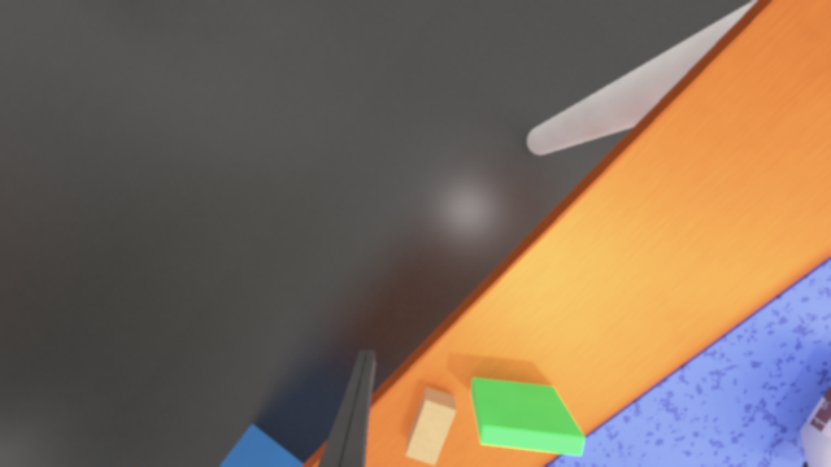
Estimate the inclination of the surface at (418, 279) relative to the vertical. 90 deg.
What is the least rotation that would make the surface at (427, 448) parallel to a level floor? 0 deg.
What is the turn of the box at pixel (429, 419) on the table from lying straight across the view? 72 deg.
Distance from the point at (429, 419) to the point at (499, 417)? 6.6 cm.
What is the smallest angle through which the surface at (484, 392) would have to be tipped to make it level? 90 deg.
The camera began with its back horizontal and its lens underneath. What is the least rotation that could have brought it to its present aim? 9 deg.
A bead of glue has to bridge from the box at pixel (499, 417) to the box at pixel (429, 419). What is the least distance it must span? 1.5 cm.
